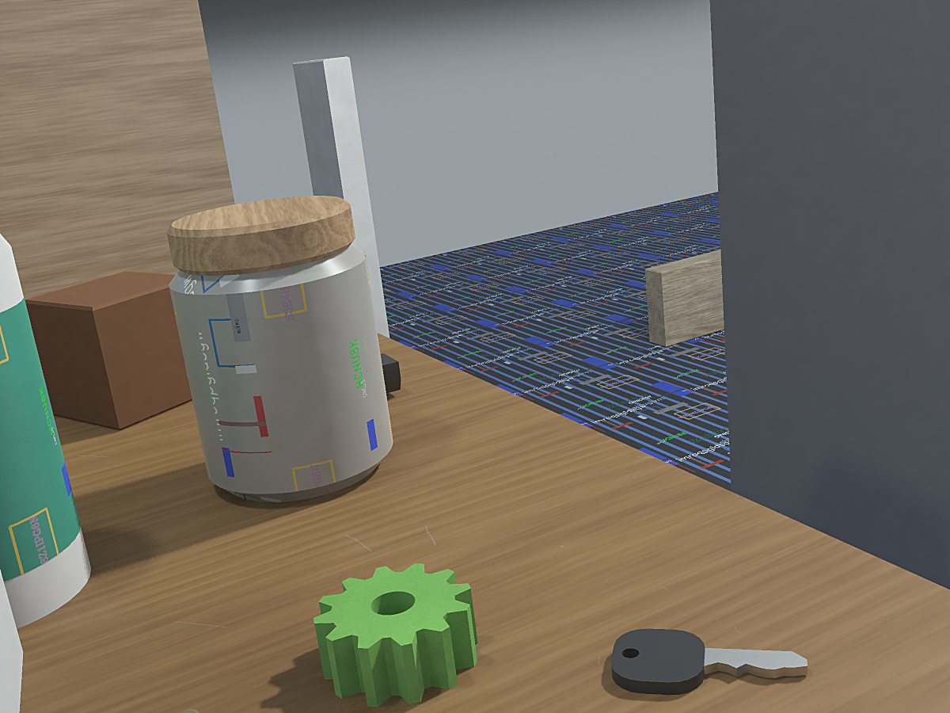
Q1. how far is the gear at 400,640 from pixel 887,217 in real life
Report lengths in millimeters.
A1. About 1218 mm

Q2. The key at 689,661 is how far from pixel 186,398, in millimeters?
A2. About 299 mm

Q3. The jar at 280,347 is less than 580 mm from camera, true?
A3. Yep

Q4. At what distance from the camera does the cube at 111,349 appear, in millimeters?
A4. About 438 mm

